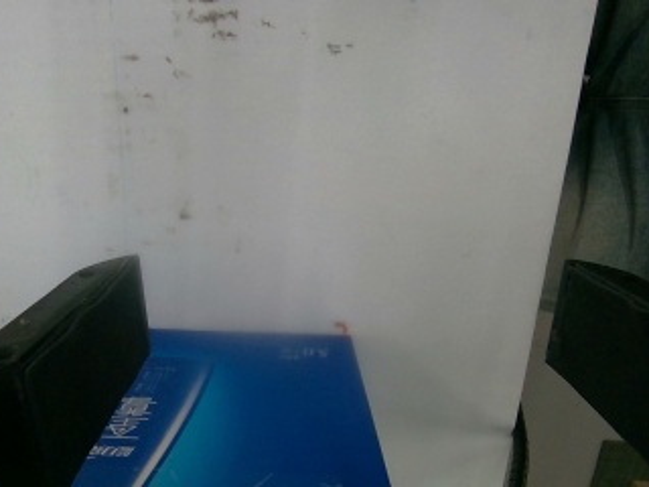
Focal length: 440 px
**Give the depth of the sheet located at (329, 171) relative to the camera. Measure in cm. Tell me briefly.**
Close to 29.3 centimeters.

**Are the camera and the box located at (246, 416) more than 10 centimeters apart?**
yep

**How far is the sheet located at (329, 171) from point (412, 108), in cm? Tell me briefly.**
roughly 6.7 centimeters

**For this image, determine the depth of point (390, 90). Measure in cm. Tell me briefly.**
28.4 centimeters, roughly.

